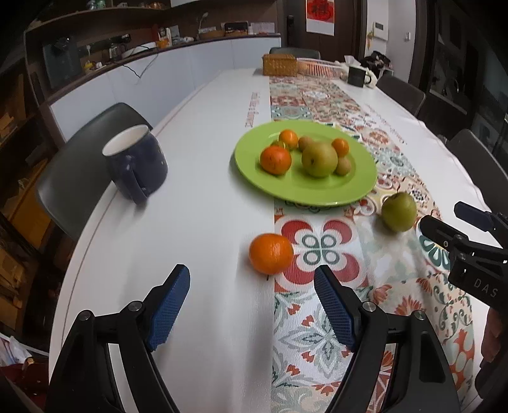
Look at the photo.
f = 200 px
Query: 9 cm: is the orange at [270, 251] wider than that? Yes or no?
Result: No
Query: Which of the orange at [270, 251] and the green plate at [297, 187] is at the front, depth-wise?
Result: The orange.
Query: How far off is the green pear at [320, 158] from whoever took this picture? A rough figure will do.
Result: 23 cm from the camera.
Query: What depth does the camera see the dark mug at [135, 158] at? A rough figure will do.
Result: It's 21 cm away.
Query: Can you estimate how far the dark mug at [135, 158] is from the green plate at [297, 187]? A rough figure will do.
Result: About 21 cm, straight-line.
